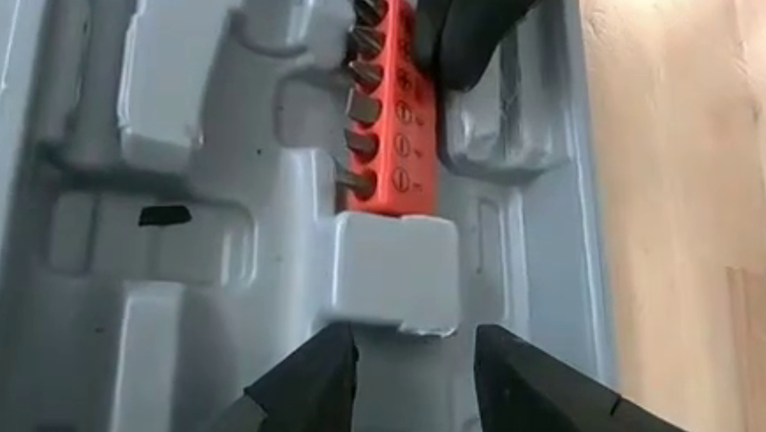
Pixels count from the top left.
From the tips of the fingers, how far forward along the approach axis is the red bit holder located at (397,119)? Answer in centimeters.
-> 2.9 cm
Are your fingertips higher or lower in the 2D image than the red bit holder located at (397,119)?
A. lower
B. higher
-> A
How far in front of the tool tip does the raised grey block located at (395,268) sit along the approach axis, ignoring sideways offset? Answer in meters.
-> 0.009 m
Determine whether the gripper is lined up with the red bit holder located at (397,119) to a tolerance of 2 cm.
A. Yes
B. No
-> B
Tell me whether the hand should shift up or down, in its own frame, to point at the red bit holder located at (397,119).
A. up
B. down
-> A
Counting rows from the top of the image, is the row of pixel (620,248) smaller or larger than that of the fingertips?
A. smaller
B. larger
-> A
